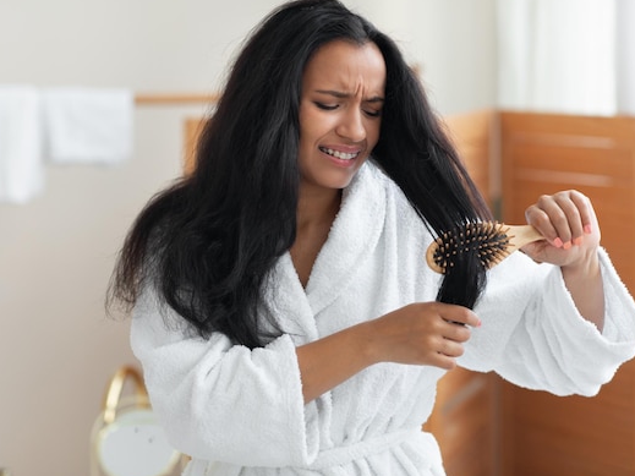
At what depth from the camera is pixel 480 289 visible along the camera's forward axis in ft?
4.26

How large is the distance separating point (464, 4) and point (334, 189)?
1.73 metres

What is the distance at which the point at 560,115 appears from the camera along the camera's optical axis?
8.69ft

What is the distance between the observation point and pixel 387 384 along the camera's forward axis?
4.56ft

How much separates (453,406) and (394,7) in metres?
1.06

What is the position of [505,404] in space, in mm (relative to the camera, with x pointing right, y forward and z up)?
(489, 2960, -432)

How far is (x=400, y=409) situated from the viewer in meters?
1.42

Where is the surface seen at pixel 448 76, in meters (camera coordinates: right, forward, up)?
(0.35, 3.08, 0.44)

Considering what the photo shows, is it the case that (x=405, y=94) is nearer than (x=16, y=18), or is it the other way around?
(x=405, y=94)

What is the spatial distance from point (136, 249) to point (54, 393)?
4.91 feet

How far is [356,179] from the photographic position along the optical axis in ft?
4.75

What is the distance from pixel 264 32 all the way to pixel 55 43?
1413 mm

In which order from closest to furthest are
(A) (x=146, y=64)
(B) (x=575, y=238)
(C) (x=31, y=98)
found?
(B) (x=575, y=238)
(C) (x=31, y=98)
(A) (x=146, y=64)

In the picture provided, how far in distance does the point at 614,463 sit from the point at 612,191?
0.66 meters

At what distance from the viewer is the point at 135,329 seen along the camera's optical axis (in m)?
1.39

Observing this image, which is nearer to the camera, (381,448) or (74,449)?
(381,448)

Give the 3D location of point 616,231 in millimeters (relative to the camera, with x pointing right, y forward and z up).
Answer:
(680, 2593, 14)

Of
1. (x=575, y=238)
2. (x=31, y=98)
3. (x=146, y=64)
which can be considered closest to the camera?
(x=575, y=238)

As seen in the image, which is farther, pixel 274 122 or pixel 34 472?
pixel 34 472

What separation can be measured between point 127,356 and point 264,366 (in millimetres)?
1655

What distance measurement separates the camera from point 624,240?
2.58m

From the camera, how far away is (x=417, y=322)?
121 cm

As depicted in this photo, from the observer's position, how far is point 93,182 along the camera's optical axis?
9.04ft
